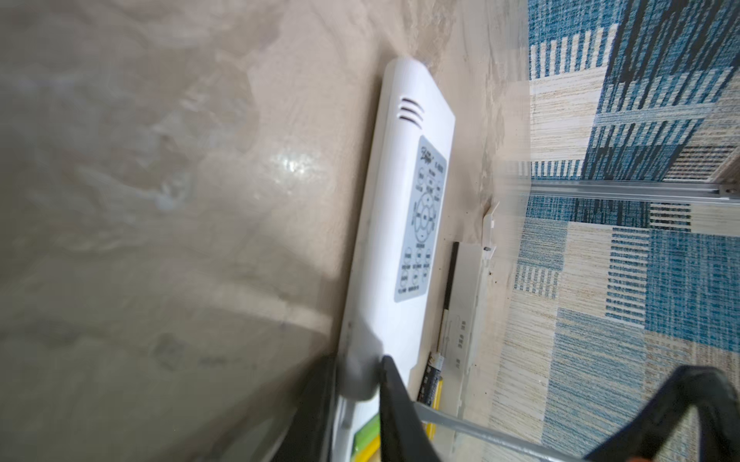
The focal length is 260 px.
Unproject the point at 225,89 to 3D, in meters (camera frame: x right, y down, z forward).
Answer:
(-0.029, -0.028, 0.058)

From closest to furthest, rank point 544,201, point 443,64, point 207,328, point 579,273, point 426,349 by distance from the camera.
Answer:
1. point 207,328
2. point 443,64
3. point 426,349
4. point 579,273
5. point 544,201

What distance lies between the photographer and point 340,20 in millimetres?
83

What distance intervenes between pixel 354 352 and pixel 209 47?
0.09m

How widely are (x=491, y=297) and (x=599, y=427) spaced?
0.42 m

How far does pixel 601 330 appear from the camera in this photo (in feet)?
1.89

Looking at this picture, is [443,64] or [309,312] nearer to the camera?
[309,312]

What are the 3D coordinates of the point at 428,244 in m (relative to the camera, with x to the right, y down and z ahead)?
(0.032, 0.009, 0.114)

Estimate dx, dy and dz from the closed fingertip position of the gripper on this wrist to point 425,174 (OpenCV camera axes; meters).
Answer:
(0.028, -0.069, 0.008)

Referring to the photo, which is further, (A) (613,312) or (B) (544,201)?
(B) (544,201)

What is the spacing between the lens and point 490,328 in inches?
17.14

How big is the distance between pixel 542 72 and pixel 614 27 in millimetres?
97

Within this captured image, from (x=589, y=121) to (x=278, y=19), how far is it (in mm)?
683

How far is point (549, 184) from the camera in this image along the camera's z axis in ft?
2.34

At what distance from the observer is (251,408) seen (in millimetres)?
73

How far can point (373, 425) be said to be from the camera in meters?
0.06

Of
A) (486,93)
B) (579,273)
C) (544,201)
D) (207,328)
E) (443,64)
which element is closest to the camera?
(207,328)

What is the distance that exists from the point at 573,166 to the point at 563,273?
25.1 cm

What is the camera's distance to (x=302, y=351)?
87 mm

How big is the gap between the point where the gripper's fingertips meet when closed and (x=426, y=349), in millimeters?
112

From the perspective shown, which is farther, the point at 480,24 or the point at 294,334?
the point at 480,24

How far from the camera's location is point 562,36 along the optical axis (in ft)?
1.32

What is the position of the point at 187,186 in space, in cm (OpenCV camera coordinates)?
(-3.5, -0.7, 5.4)

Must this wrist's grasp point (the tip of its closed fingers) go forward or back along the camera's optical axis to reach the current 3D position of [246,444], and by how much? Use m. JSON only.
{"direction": "back", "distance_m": 0.021}

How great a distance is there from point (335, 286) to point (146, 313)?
2.23 inches

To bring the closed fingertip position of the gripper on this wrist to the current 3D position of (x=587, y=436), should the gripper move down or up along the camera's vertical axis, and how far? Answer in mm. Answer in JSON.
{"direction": "down", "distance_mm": 359}

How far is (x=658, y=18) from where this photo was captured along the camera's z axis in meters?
0.35
